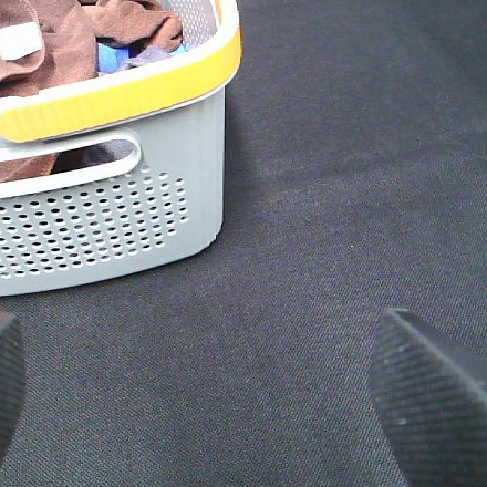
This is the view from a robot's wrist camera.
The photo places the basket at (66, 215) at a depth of 35.6 centimetres.
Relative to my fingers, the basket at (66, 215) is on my left.
